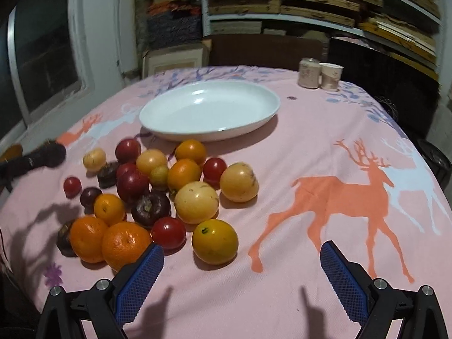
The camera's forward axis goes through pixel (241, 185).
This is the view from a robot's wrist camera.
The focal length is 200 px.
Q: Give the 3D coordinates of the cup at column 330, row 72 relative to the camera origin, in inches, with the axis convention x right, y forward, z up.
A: [10.0, 17.9, 13.4]
